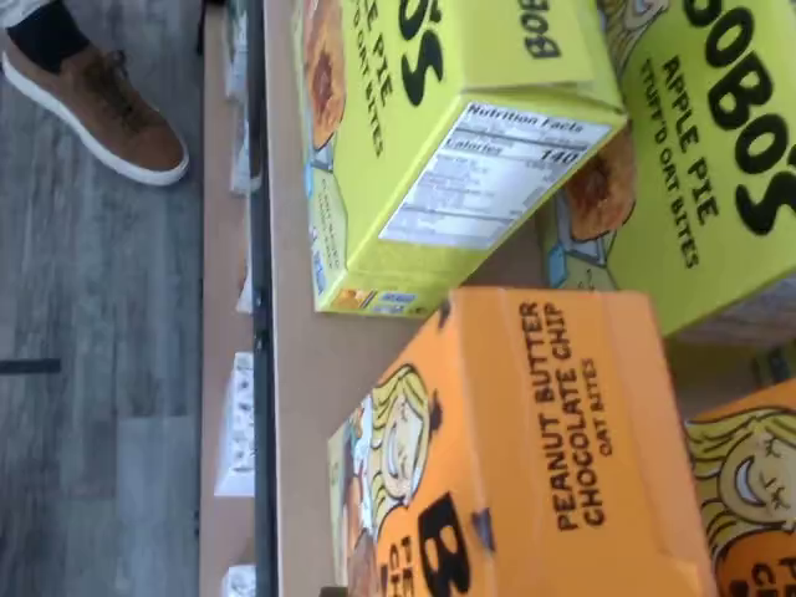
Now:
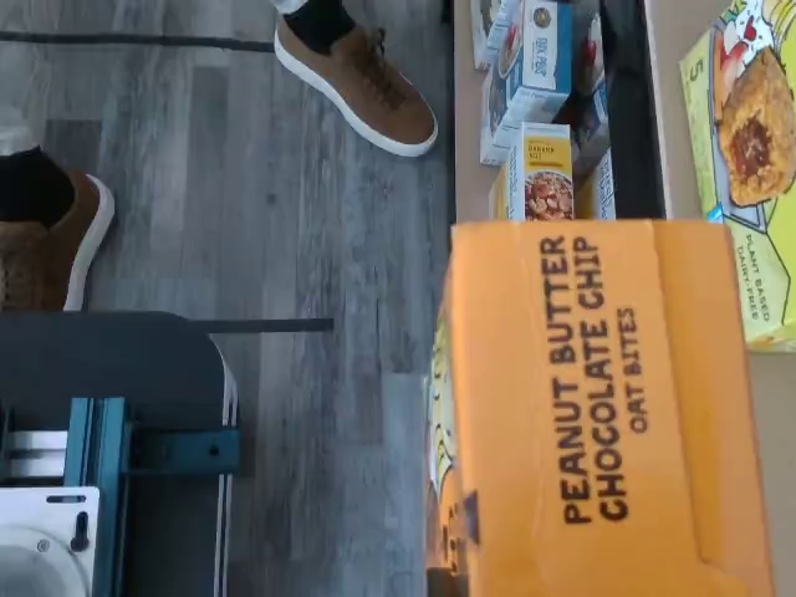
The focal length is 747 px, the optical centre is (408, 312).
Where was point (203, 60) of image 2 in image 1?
out of view
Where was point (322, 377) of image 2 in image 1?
[44, 425]
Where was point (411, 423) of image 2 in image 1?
[150, 472]
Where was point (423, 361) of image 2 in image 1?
[169, 402]
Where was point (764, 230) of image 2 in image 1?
[331, 169]
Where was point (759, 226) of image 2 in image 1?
[328, 166]
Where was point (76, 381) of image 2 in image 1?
out of view
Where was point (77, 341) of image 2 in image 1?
out of view
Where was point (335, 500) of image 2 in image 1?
[54, 566]
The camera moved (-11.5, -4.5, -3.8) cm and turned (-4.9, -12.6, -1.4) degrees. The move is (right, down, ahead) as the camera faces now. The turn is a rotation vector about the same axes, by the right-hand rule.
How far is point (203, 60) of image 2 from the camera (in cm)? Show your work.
In image 1: out of view, so can't triangulate
Estimated depth ≈ 119.7 cm
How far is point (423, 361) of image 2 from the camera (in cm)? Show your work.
In image 1: (169, 402)
Lens distortion: small
Corrected for the turn = (169, 402) rotated by (4.9, 12.6, 1.4) degrees = (341, 331)
Shift in x = 341 - 423 = -82 px
Pixels from centre = 341 - 408 = -67 px
Depth = (focal length · move right - pixels from centre · move ahead) / shift = (747 · (-11.5) - (-67) · (-3.8)) / (-82) = (-8590.5 - 254.6) / (-82) = -8845.1 / (-82) = 107.9 cm
